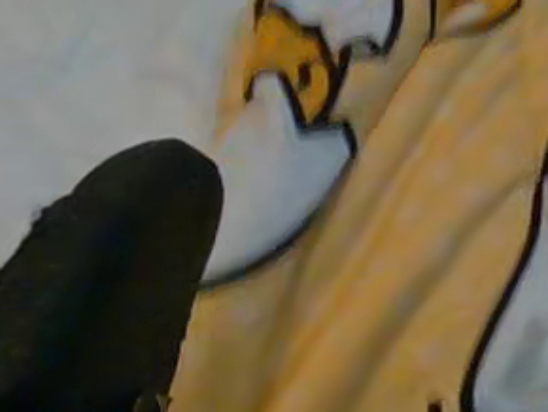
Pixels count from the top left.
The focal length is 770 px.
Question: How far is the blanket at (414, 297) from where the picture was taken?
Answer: 31 cm

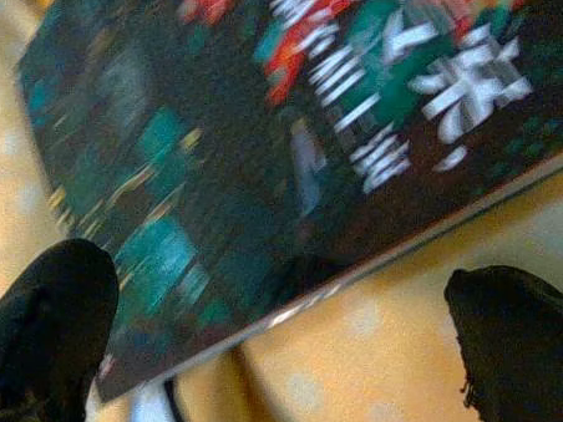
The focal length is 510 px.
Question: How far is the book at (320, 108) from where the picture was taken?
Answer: 11 cm

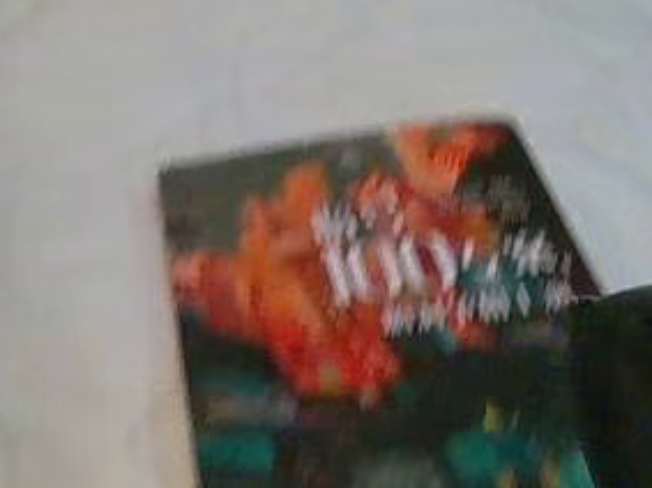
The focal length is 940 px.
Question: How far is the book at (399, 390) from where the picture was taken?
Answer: 30 cm

